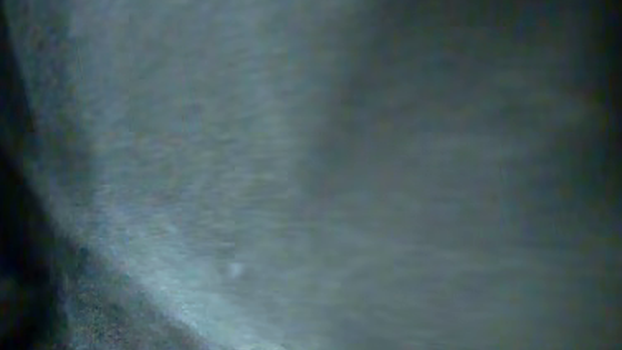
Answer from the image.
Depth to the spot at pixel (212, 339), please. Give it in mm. 124 millimeters.
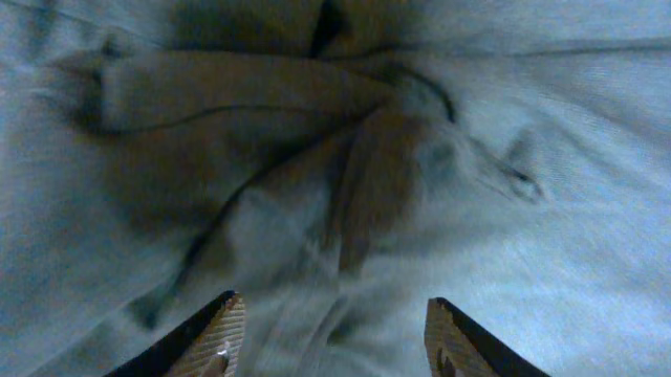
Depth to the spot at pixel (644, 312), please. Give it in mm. 144 millimeters.
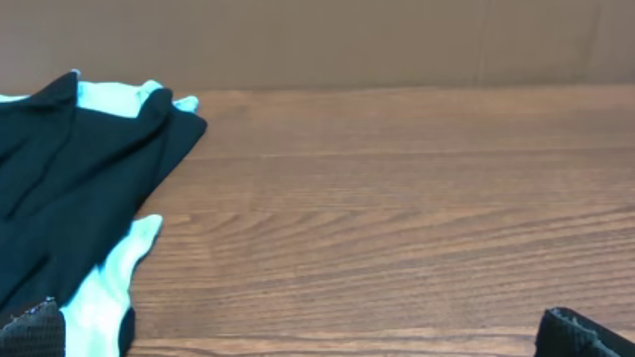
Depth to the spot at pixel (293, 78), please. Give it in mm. 612 millimeters.
